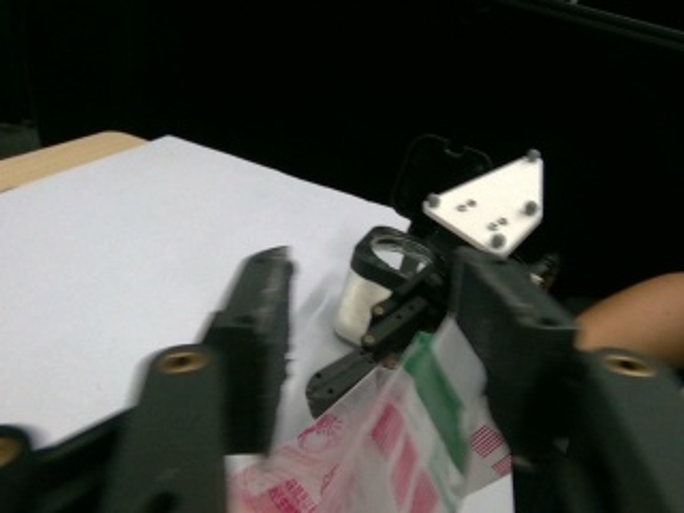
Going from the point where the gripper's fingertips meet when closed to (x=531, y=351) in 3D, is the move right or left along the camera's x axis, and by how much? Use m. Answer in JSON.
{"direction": "right", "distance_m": 0.022}

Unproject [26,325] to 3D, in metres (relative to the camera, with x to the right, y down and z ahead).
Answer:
(-0.221, 0.049, 0.319)

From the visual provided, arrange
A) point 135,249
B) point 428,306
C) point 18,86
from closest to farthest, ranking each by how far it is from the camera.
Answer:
point 428,306
point 135,249
point 18,86

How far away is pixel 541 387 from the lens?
0.239ft

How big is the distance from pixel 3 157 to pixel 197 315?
2.169m

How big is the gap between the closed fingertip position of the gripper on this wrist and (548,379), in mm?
49

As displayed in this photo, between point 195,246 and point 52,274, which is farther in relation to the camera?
point 195,246

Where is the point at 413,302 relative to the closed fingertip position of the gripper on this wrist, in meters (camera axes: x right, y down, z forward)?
(0.034, 0.019, 0.159)

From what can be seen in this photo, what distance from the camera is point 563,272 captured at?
4.811ft

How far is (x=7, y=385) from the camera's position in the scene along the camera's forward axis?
27.5 cm

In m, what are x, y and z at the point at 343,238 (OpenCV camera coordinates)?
(0.001, -0.021, 0.546)

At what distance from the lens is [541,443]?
7.5 cm

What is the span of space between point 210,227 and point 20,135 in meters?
2.293

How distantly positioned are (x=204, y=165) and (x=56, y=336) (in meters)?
0.362

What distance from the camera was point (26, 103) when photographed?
2268mm

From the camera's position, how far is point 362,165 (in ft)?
4.763

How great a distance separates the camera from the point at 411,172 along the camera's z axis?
0.401 m

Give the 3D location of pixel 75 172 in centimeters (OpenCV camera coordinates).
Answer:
(-30.7, -9.7, 52.6)

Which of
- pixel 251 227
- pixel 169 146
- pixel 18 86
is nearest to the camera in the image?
pixel 251 227

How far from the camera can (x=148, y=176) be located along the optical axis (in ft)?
1.840

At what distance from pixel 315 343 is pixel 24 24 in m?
1.498

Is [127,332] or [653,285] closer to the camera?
[127,332]

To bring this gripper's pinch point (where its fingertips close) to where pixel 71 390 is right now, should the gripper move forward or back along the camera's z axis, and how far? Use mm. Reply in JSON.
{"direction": "forward", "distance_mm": 171}

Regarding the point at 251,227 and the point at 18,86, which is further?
the point at 18,86

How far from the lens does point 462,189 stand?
10.06 inches

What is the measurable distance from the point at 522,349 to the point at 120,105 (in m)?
1.735

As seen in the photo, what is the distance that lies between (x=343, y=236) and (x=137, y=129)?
1.351 meters
